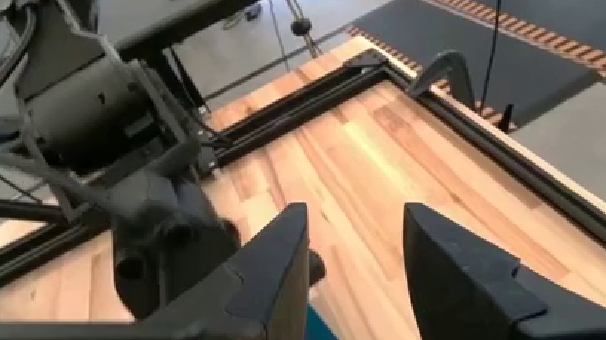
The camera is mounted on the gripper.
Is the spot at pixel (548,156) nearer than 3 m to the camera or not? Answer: Yes
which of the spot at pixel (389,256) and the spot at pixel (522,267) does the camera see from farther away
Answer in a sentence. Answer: Between the spot at pixel (389,256) and the spot at pixel (522,267), the one lying at greater depth is the spot at pixel (389,256).
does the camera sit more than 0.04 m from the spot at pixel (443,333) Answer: Yes
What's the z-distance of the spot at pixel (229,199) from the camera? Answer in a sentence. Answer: By my estimate, the spot at pixel (229,199) is 0.697 m from the camera.
